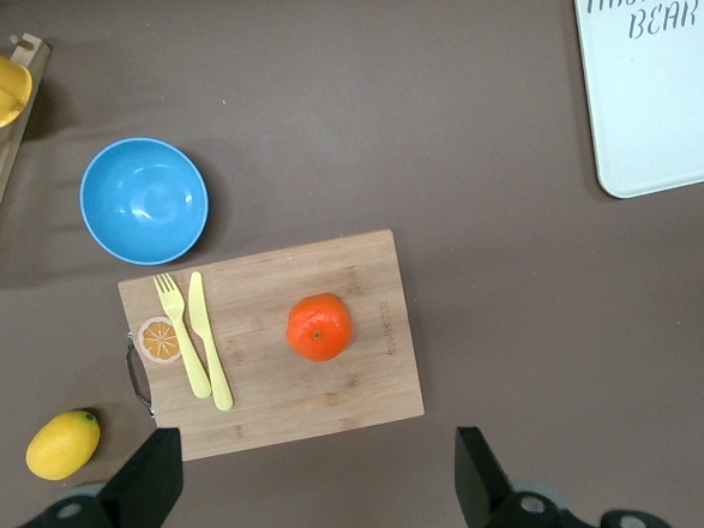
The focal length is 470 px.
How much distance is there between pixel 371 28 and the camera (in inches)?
20.45

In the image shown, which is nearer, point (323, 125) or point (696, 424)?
point (323, 125)

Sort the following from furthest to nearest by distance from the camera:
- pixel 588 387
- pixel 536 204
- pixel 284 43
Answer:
pixel 588 387, pixel 536 204, pixel 284 43

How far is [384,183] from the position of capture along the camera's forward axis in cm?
54.6

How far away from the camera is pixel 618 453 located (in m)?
0.609

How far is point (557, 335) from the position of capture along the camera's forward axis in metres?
0.581

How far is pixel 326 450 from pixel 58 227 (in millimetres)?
424

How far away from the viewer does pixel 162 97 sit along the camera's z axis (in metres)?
0.522

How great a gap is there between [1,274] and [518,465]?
684mm

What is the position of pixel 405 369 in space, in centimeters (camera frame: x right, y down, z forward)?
(6.6, 12.8, 56.8)

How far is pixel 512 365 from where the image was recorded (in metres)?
0.585

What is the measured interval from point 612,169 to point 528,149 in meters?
0.103

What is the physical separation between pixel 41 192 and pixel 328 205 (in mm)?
333

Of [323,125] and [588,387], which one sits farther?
[588,387]

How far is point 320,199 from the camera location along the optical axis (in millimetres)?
546

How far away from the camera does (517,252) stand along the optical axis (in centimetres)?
56.4

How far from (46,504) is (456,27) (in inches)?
30.44

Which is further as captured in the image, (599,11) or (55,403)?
(55,403)

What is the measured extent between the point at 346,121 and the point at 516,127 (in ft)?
0.654

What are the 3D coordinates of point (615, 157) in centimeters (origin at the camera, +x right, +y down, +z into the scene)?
(31.1, -12.5, 54.6)

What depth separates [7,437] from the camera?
1.885ft

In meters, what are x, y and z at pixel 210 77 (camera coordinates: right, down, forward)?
(-0.160, -0.211, 0.521)

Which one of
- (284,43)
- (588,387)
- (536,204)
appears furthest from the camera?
(588,387)
